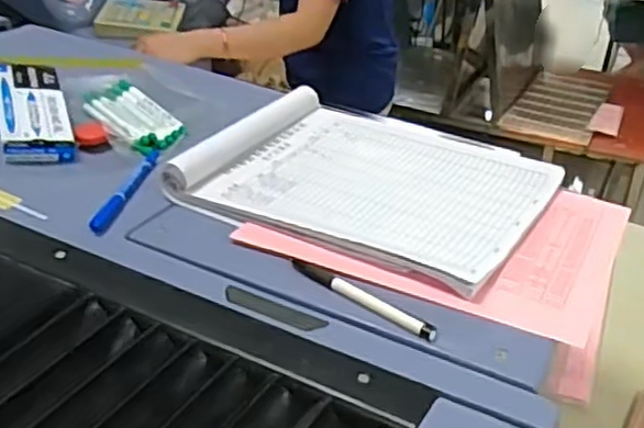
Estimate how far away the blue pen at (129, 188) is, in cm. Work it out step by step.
Opposite edges: (159, 153), (92, 232)
Real size parallel to the image plane ≈ 9.5 cm
Apparent size = √((159 - 92)² + (232 - 153)²) = 104 px
Focal length ≈ 740 px
Depth = focal length × real size / apparent size = 740 × 9.5 / 104 = 67.6 cm
